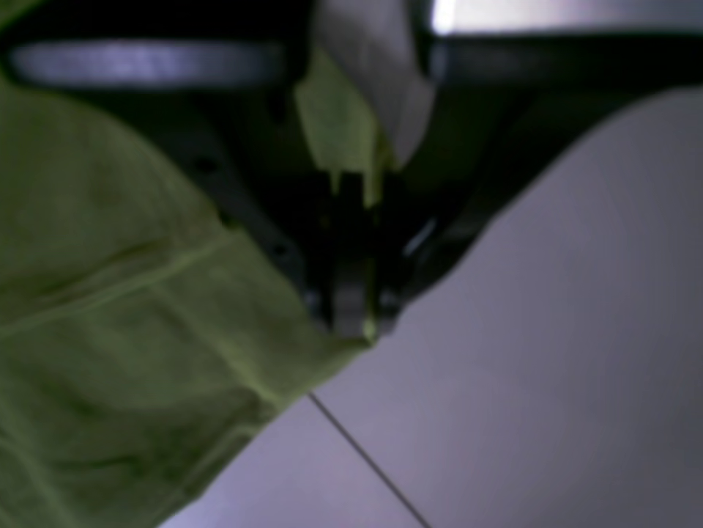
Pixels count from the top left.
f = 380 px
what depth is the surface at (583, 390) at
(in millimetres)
147 millimetres
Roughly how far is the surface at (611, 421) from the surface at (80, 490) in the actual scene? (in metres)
0.202 metres
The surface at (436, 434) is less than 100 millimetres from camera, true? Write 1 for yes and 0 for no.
0
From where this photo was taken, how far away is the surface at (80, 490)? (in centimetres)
15.1 centimetres
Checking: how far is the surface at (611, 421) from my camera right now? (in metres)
0.148 metres
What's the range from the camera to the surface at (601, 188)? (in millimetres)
134 millimetres
